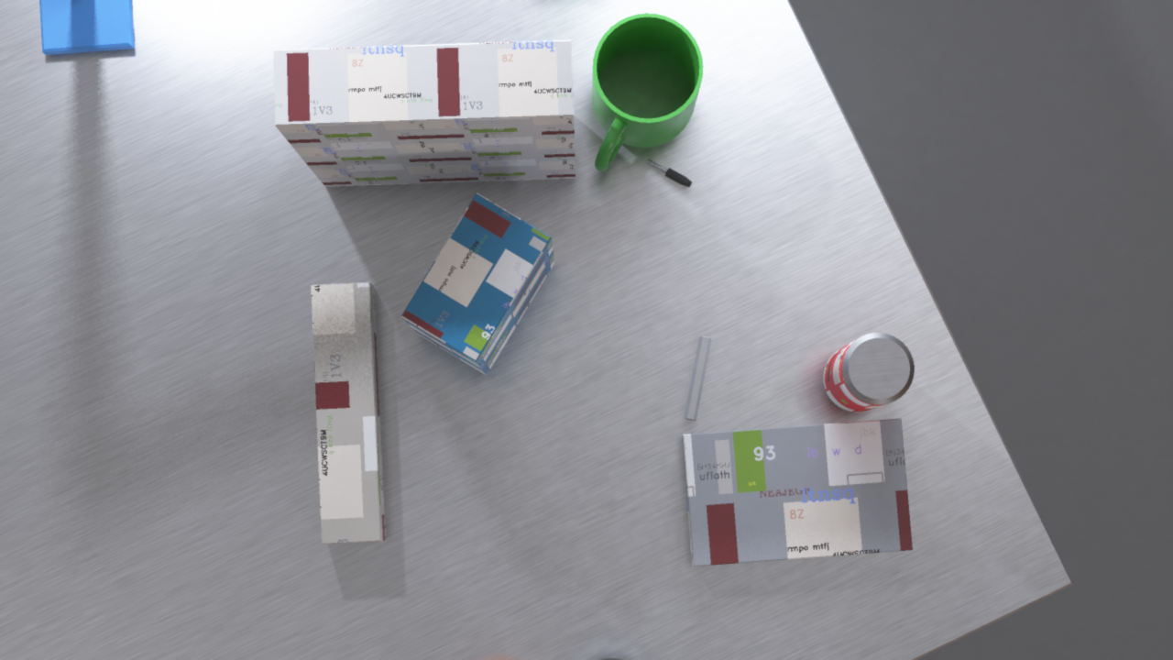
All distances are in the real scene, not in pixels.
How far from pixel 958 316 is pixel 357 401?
3.176 feet

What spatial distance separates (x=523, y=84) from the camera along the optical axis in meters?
1.449

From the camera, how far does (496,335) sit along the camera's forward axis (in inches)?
62.52

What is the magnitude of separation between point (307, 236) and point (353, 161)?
136 millimetres

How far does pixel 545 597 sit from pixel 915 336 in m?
0.357

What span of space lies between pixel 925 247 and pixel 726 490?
833 mm

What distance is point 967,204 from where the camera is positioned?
2.446 metres

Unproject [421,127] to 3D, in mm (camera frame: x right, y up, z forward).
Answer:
(-113, 137, 1474)

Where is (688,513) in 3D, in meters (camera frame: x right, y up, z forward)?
(0.080, -0.144, 1.695)

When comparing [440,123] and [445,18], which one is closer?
[440,123]

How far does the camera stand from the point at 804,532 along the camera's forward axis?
168.3cm

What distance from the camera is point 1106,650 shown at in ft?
7.895

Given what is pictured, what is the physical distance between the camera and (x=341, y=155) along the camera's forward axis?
1.577 meters

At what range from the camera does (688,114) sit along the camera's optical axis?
5.485 feet

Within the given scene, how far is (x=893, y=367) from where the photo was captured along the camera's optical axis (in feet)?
5.193

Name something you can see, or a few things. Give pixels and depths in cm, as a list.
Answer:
- mug [644,82]: 173.1 cm
- box [796,492]: 168.6 cm

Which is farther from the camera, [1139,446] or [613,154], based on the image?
[1139,446]

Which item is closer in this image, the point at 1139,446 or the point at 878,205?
the point at 878,205
